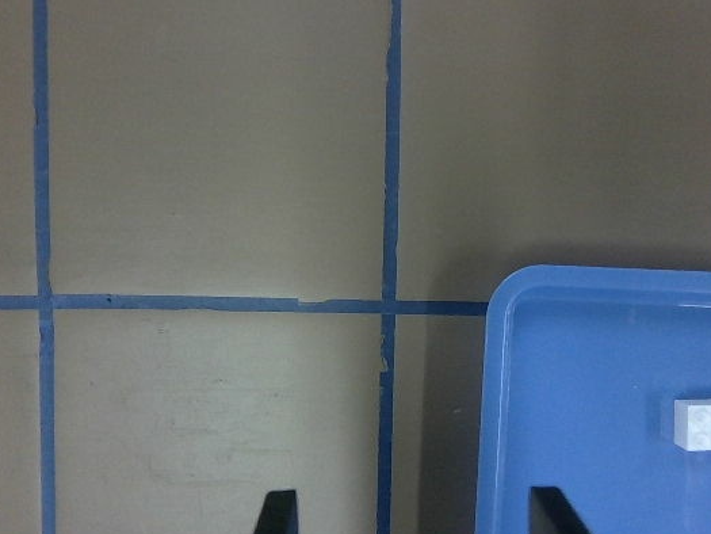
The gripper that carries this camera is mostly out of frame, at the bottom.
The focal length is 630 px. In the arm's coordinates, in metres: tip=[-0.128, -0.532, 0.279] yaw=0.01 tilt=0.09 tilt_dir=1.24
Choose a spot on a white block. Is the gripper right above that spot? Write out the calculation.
White block: pixel (708, 424)
Going straight down, the gripper lands at: (371, 366)
Gap right in the image ≈ 0.232 m
Gap up in the image ≈ -0.042 m
Image right, in the arm's axes = (cos(yaw), sin(yaw)) = (cos(0.01), sin(0.01)) = (1.000, 0.010)
Image up, in the arm's axes = (-sin(yaw), cos(yaw)) = (-0.010, 1.000)
Move = gap right × image right + gap up × image up = 0.232 × (1.000, 0.010) + (-0.042) × (-0.010, 1.000) = (0.232, -0.040) m
Goal = tip + move = (-0.128, -0.532) + (0.232, -0.040) = (0.104, -0.572) m
Length of the move = √(0.232² + (-0.040)²) = 0.235 m
Lined up (within 0.02 m)? 0.235 ≥ 0.02, so no
